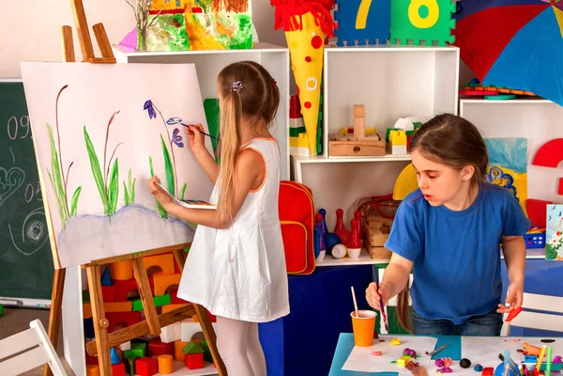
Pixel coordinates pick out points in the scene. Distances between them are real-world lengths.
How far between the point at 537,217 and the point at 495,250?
1.19m

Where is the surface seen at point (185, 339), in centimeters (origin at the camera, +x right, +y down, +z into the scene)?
(-41, 64, 312)

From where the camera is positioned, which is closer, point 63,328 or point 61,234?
point 61,234

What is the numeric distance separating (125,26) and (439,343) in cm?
237

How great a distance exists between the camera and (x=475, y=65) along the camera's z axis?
2.94m

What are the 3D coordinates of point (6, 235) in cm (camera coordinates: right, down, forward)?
(-142, 24, 378)

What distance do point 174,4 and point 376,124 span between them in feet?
3.23

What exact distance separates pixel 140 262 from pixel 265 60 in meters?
1.01

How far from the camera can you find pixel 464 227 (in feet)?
6.42

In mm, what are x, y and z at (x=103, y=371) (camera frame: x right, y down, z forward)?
(-582, 600, 2402)

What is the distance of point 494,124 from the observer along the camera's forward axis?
10.3 feet

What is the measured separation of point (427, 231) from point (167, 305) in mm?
1438

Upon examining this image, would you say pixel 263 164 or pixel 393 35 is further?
pixel 393 35

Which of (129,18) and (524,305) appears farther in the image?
(129,18)

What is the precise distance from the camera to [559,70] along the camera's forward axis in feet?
9.02

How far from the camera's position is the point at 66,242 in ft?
7.55

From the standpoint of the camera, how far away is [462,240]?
6.44 ft

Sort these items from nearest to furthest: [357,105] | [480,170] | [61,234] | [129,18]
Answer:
[480,170]
[61,234]
[357,105]
[129,18]

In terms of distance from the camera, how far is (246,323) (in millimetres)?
2426

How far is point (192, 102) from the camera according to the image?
8.47 feet

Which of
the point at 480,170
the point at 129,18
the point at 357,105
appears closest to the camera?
the point at 480,170

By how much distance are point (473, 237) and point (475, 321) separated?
0.24 m

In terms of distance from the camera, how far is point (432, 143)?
6.18ft
